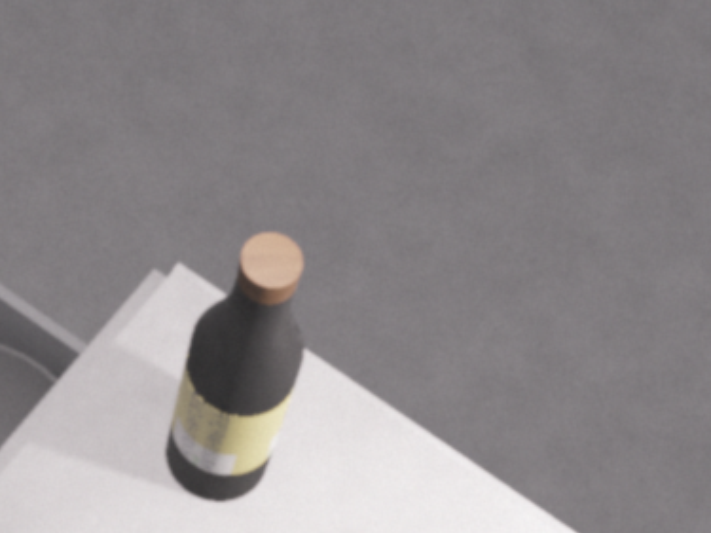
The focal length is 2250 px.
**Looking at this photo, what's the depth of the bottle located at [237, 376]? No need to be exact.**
1.1 meters.

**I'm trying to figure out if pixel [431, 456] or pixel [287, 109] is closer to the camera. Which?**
Pixel [431, 456].

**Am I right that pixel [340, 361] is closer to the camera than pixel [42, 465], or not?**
No.

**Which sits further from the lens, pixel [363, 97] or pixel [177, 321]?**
Pixel [363, 97].

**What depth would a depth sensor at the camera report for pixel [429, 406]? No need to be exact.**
2.8 meters.

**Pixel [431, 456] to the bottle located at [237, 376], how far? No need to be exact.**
0.2 meters.

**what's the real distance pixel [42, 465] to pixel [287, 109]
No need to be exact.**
1.7 meters.

